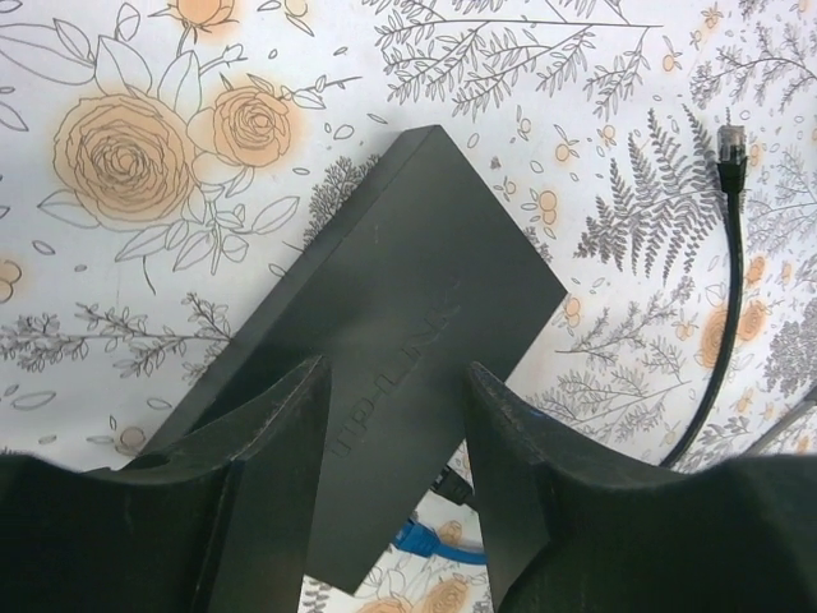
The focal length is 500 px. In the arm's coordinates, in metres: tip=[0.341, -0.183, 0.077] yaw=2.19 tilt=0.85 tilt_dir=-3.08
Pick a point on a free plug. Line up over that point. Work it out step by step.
Free plug: at (730, 139)
Going straight down, the gripper lands at: (347, 347)
Gap right in the picture ~ 0.247 m
Gap up in the picture ~ 0.090 m
Picture right, in the arm's axes = (cos(yaw), sin(yaw)) = (cos(2.19), sin(2.19)) = (-0.580, 0.814)
Picture up, in the arm's axes = (-sin(yaw), cos(yaw)) = (-0.814, -0.580)
Move = gap right * picture right + gap up * picture up = 0.247 * (-0.580, 0.814) + 0.090 * (-0.814, -0.580) = (-0.217, 0.149) m
New position = tip + move = (0.341, -0.183) + (-0.217, 0.149) = (0.124, -0.034) m
Distance to move = sqrt((-0.217)**2 + 0.149**2) = 0.263 m
Lined up to begin with (within 0.02 m)? 0.263 >= 0.02, so no
